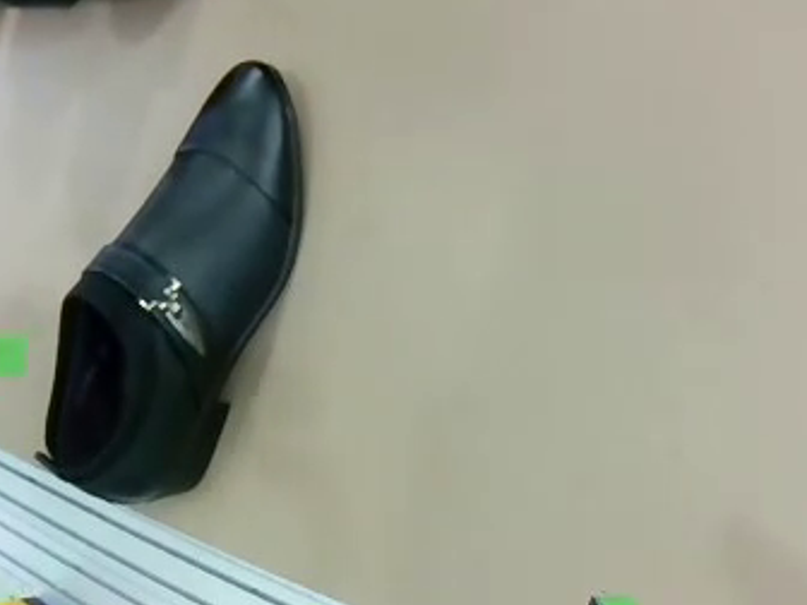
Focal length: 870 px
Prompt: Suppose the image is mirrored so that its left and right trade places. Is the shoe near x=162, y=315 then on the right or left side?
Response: right

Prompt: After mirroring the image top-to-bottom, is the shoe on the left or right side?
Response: left

